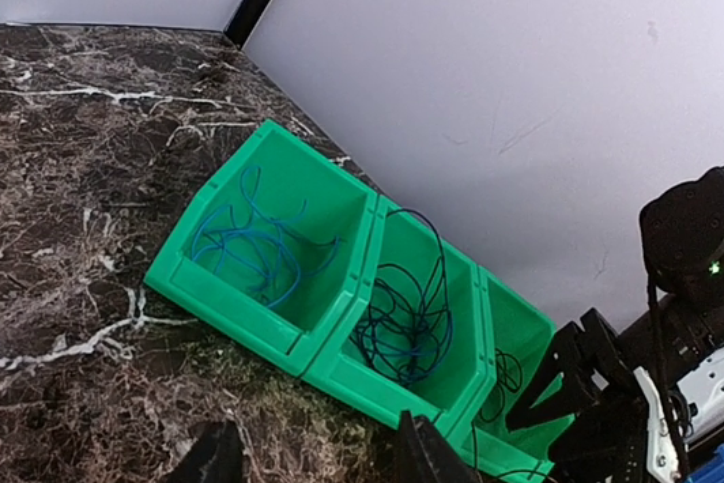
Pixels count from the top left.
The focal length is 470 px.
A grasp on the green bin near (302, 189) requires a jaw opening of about 12.0 cm.
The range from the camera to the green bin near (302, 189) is 41.6 cm.
